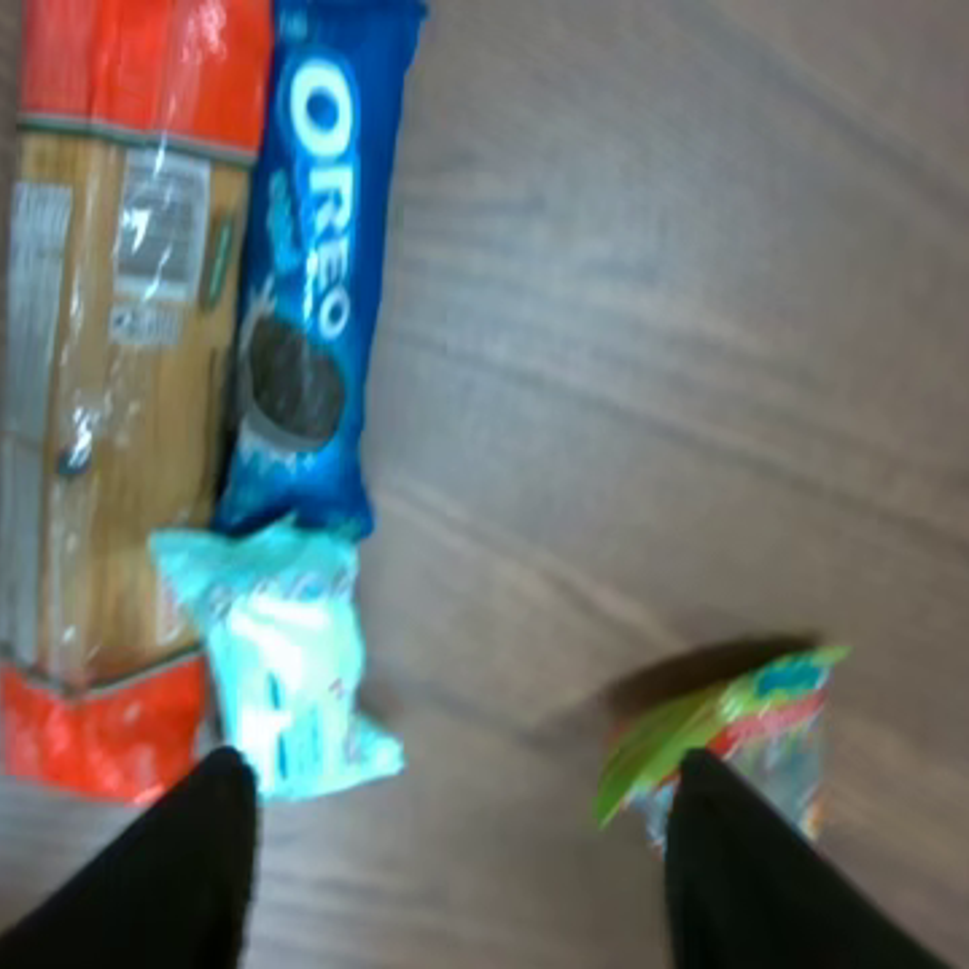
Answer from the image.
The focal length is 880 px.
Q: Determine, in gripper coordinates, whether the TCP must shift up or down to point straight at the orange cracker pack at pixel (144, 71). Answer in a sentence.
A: Go up.
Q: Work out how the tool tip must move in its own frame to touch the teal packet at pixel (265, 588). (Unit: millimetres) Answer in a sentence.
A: It's 64 mm left, 94 mm down and 188 mm forward in the gripper's frame.
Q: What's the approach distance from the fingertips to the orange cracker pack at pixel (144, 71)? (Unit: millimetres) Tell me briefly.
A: About 218 mm.
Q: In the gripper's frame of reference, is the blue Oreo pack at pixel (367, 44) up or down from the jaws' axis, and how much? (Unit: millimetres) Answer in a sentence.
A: Move 76 mm up.
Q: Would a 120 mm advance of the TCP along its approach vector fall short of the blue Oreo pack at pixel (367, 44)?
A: yep
